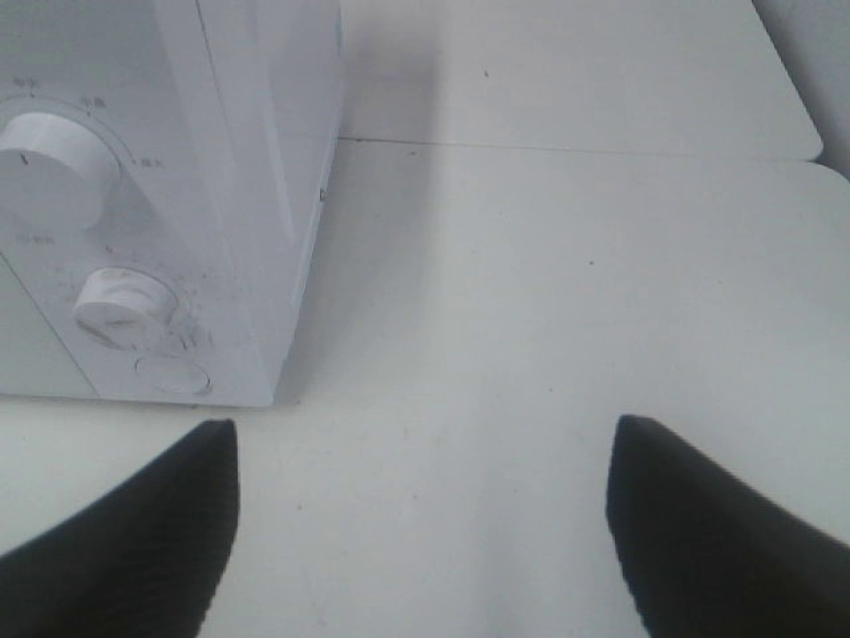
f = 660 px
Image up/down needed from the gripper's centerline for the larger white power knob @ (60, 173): Up
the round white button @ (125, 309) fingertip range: 19cm
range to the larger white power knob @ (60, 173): 21cm
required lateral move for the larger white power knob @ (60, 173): Left
